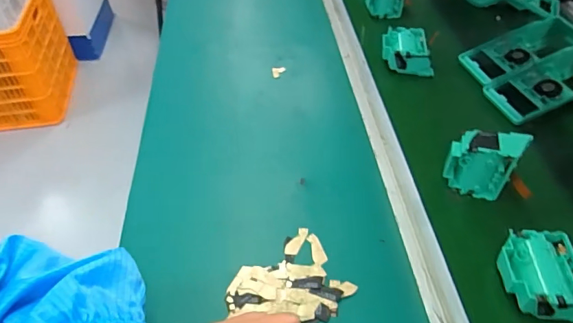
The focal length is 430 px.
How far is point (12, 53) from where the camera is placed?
1470mm

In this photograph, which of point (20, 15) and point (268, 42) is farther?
point (20, 15)

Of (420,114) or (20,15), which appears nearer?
(420,114)

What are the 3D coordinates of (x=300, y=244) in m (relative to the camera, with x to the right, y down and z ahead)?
(0.015, 0.089, 0.460)

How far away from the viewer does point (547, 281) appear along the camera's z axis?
0.393m

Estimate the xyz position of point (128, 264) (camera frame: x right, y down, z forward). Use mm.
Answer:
(-137, 90, 376)

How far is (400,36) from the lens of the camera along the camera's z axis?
0.683 meters

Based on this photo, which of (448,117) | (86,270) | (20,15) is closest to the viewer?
(86,270)

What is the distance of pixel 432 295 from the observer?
416mm

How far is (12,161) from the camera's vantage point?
1.678m

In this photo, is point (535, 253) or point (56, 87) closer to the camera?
point (535, 253)

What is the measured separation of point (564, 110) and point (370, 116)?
0.934 feet

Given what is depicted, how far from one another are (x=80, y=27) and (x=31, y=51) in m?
1.084

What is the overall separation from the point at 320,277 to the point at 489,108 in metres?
0.404

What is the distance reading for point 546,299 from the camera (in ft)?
1.229

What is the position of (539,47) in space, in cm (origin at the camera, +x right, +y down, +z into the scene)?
(42.2, -19.1, 72.4)

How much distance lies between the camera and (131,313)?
0.353 m

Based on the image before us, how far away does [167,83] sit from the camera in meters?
0.660

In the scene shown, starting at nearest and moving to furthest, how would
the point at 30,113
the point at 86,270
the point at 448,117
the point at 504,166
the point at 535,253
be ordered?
1. the point at 86,270
2. the point at 535,253
3. the point at 504,166
4. the point at 448,117
5. the point at 30,113

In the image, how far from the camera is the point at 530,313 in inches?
15.95

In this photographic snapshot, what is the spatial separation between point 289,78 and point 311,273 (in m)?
0.331

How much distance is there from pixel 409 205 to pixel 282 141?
0.194m

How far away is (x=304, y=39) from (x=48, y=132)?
1.342m
